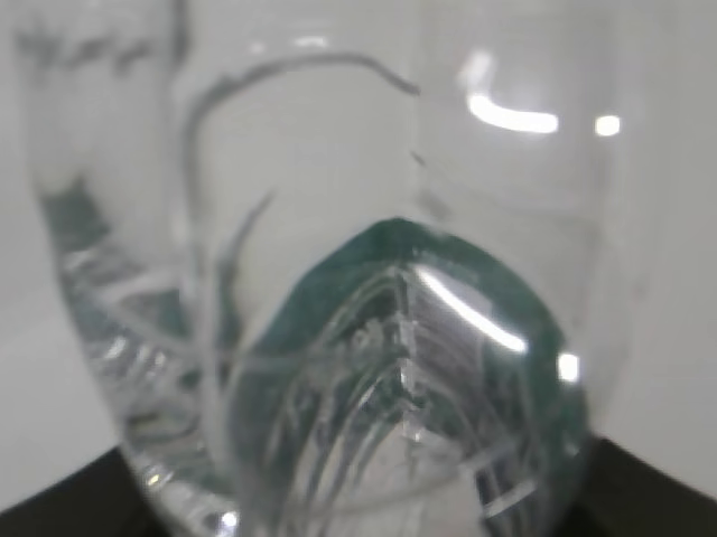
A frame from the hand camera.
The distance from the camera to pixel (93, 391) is 30.6 cm.
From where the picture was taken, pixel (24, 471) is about 26.7 cm away.
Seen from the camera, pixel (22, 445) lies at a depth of 26.5 cm.
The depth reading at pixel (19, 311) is 25.6 cm.
